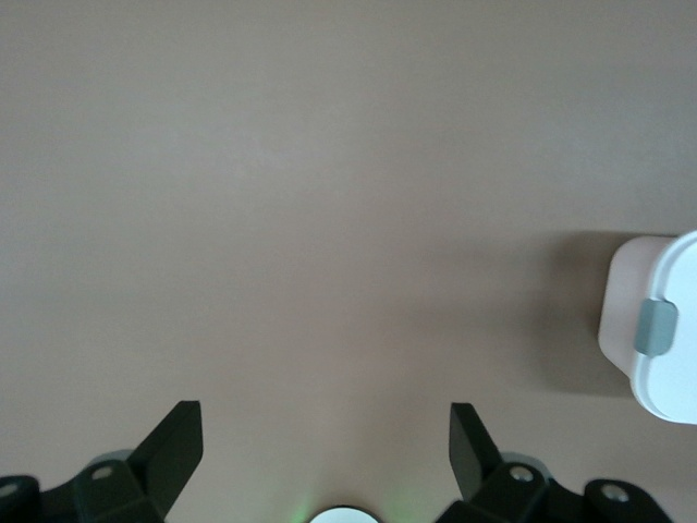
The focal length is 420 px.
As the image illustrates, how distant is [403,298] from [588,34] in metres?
0.445

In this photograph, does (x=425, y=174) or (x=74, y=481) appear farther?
(x=425, y=174)

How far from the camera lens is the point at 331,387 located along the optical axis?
677 mm

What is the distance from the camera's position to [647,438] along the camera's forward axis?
671mm

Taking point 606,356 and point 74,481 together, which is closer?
point 74,481

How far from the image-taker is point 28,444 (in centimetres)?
71.9

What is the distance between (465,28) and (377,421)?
599mm

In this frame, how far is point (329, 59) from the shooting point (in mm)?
589

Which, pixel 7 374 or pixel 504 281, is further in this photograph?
pixel 7 374

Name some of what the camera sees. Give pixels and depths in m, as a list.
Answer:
- box (664, 327): 0.480 m

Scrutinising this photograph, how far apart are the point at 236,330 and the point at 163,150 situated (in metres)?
0.292

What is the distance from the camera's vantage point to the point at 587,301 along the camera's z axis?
63.6cm

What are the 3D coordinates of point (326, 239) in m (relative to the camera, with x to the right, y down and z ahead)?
(-0.039, -0.041, 0.635)

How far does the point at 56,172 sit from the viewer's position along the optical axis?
2.078 feet

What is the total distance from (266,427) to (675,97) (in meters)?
0.782

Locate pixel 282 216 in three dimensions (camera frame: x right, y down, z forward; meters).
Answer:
(-0.103, -0.075, 0.631)

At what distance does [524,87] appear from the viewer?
0.586 m

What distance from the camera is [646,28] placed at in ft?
1.857
